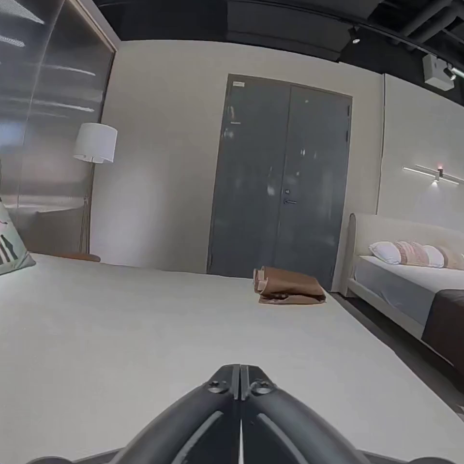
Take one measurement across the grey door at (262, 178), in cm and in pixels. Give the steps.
True size ≈ 146.3 cm
Edge pixels: (215, 173), (345, 189)
Size in the image = √((345 − 215)² + (189 − 173)²) = 131 px
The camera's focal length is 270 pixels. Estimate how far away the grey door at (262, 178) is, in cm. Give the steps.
Depth = focal length × true size ÷ size in the image = 270 × 146.3 ÷ 131 = 301.5 cm
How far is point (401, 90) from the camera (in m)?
2.798
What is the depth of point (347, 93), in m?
2.782
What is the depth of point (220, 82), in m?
2.673
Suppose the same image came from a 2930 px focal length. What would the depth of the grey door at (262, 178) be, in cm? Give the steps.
Depth = focal length × true size ÷ size in the image = 2930 × 146.3 ÷ 131 = 3272.2 cm
